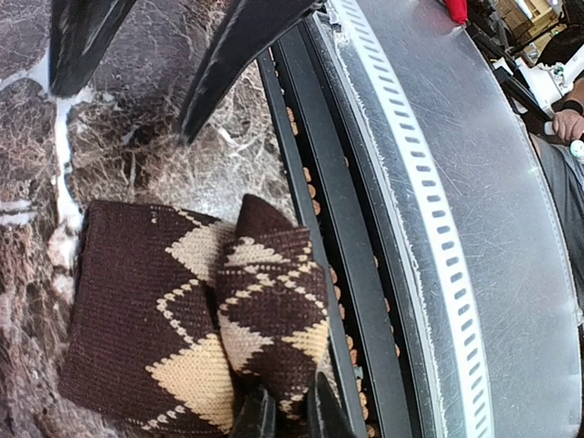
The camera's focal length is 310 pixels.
If the metal rail at (437,228) were pushed to the right in the image, would it end up nearer the photo's centre?
[a] yes
[b] no
Answer: b
Would the lens need a shorter focus distance for the brown argyle sock at (156,310) than for the metal rail at (437,228)?
[a] yes
[b] no
Answer: a
Counting pixel rows from the top of the image, which of the metal rail at (437,228) or the brown argyle sock at (156,310) has the higher row index?
[a] the metal rail
[b] the brown argyle sock
Answer: b
To avoid crossing, the arm entering from the image's right edge should take which object, the brown argyle sock at (156,310) or the metal rail at (437,228)?
[a] the brown argyle sock
[b] the metal rail
Answer: b
